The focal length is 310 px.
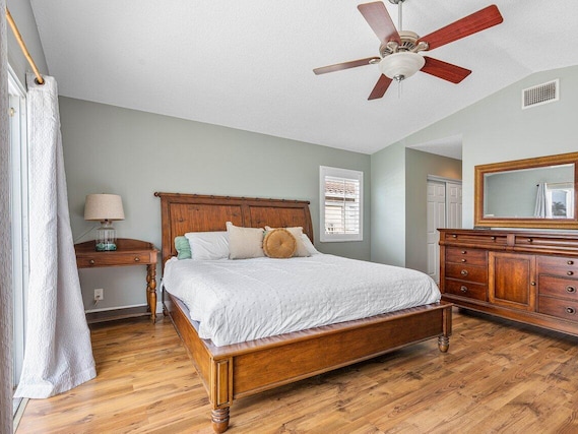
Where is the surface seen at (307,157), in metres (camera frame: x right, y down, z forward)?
(0.29, -0.95, 4.95)

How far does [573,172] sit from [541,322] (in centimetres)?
161

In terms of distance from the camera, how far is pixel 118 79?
322 cm

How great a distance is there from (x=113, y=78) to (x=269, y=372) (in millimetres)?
3140

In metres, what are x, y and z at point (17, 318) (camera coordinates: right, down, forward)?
(-1.87, 0.70, 2.21)

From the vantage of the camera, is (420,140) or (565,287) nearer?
(565,287)

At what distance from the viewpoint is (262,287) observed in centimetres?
212

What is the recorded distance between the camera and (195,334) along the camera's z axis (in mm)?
2118

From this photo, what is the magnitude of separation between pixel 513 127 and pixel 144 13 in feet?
13.3

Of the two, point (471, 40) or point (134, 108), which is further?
point (134, 108)

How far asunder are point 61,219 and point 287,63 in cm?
237

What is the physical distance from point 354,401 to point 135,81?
3.50 metres

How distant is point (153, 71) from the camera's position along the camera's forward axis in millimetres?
3112

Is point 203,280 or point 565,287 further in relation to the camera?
point 565,287

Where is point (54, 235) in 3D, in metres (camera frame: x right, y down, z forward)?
(-1.58, 0.12, 2.14)

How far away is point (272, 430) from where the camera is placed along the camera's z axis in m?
1.76

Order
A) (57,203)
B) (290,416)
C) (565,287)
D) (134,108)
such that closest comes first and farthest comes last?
(290,416), (57,203), (565,287), (134,108)

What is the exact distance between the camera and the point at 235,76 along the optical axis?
325 centimetres

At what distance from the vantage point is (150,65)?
9.92 ft

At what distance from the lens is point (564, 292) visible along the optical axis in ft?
9.51

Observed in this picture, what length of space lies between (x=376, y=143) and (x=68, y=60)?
164 inches

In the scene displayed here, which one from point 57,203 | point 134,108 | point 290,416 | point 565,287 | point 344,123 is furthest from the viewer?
point 344,123

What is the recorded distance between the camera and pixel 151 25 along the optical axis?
257 centimetres
